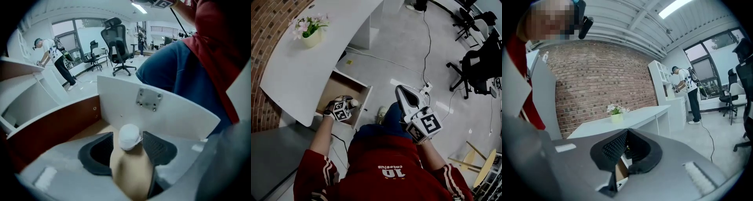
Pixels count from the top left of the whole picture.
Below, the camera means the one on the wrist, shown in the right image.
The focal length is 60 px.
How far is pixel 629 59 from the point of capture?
1.33m

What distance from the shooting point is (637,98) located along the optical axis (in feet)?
4.16

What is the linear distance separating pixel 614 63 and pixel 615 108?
1012 millimetres

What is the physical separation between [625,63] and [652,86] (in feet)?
3.00

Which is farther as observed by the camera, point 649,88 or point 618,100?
point 649,88

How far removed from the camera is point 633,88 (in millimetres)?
1263

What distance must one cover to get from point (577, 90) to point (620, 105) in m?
0.74

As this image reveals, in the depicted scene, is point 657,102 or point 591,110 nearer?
point 591,110

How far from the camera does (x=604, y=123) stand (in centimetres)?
55.6

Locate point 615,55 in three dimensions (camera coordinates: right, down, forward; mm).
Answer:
(-289, -1031, 1164)

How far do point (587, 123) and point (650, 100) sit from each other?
1382 millimetres

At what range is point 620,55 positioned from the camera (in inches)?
48.38

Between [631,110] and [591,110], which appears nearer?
[591,110]

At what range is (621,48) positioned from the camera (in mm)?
1284

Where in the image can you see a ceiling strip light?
[671,8]

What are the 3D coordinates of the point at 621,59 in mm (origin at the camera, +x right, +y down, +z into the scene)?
(-173, -948, 1216)

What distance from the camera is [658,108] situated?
2.733ft

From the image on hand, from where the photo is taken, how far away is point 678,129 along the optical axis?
1.08 meters
